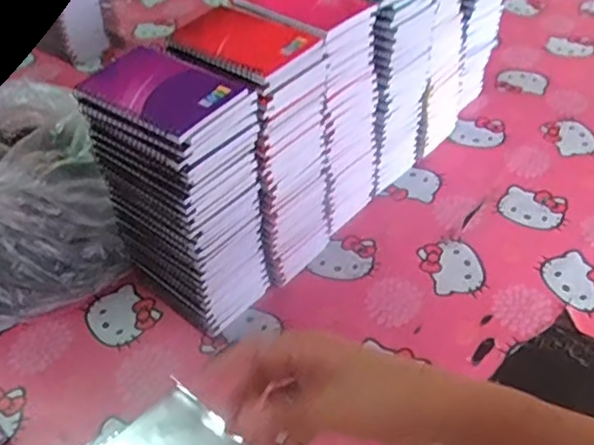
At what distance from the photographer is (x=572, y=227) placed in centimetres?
77.0

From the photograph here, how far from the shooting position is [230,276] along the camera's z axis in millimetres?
675

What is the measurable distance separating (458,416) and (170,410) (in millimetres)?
347

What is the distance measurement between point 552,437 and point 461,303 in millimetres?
336

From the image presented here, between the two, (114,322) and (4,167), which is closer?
(4,167)

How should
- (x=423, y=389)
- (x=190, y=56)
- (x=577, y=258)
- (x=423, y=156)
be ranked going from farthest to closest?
(x=423, y=156) → (x=577, y=258) → (x=190, y=56) → (x=423, y=389)

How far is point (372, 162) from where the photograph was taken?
765mm

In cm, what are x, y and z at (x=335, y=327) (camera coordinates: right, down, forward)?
(4.2, 11.5, 67.7)

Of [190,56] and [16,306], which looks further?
[16,306]

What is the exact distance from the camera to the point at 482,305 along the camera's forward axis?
68.7 centimetres

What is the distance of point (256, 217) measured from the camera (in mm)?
640

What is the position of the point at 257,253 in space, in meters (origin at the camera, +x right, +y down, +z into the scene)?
(-0.043, 0.034, 0.673)

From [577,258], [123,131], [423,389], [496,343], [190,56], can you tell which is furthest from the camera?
[577,258]

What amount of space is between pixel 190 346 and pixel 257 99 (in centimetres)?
28.6

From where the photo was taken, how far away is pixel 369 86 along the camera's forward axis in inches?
26.94

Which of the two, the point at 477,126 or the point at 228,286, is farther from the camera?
the point at 477,126

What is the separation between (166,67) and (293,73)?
0.112 metres

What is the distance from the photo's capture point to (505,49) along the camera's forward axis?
1.064 m

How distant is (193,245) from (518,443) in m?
0.335

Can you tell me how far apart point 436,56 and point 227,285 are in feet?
1.251

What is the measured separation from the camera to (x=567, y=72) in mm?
1040

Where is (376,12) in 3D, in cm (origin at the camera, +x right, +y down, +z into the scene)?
(8.1, -21.4, 63.2)

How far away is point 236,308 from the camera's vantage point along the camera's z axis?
694mm
